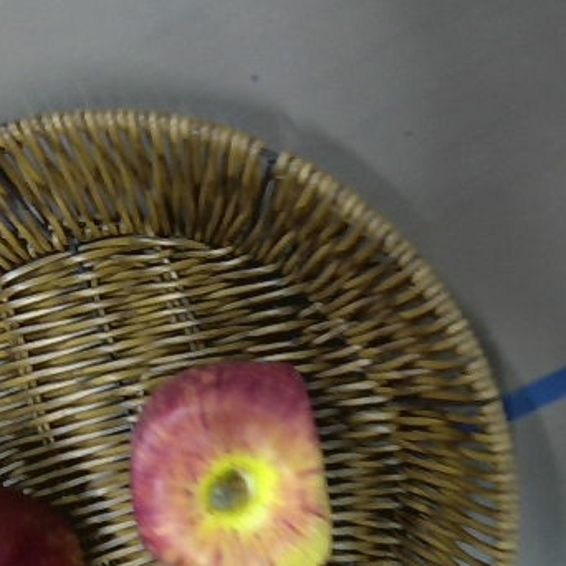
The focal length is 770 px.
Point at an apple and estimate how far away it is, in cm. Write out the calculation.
Pixel: (227, 470)
Opposite edges: (133, 494), (321, 467)
Span in the image = √((321 - 133)² + (494 - 467)²) = 190 px
Actual span ≈ 5.5 cm
Depth = focal length × actual span / span in the image = 770 × 5.5 / 190 = 22.3 cm
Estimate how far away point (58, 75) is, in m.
0.262
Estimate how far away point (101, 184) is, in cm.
24.8
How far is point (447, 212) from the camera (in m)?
0.263
